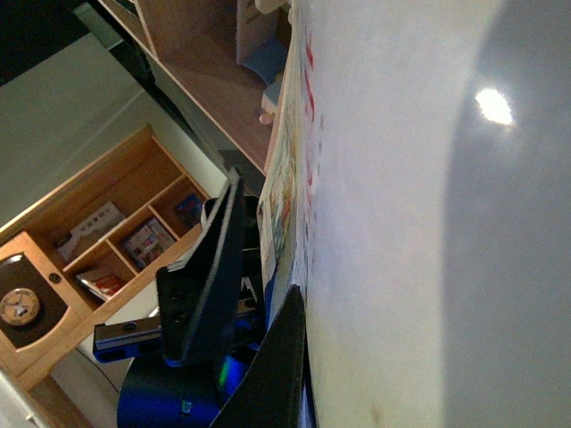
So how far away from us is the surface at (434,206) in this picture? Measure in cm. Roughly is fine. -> about 6 cm
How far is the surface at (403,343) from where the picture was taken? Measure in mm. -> about 65 mm
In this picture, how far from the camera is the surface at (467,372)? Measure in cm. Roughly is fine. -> about 5 cm
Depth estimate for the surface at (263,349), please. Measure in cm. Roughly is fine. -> about 7 cm
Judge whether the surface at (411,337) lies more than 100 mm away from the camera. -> no
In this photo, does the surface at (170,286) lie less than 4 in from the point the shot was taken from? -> no
